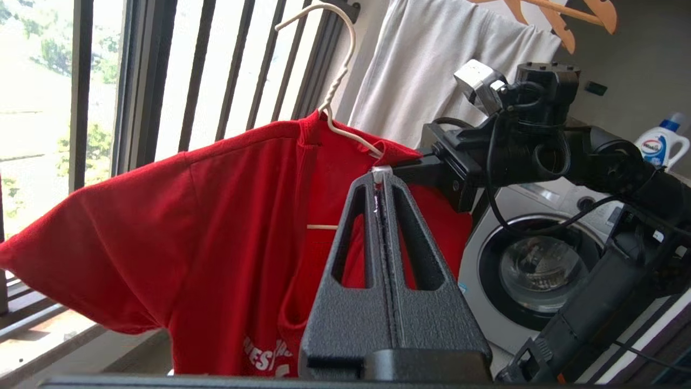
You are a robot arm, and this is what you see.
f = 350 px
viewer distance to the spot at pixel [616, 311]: 45 cm
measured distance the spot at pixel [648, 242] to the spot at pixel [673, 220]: 4 cm
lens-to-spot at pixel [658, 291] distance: 44 cm
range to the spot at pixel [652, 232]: 42 cm
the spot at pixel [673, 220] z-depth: 40 cm
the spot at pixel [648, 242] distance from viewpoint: 42 cm
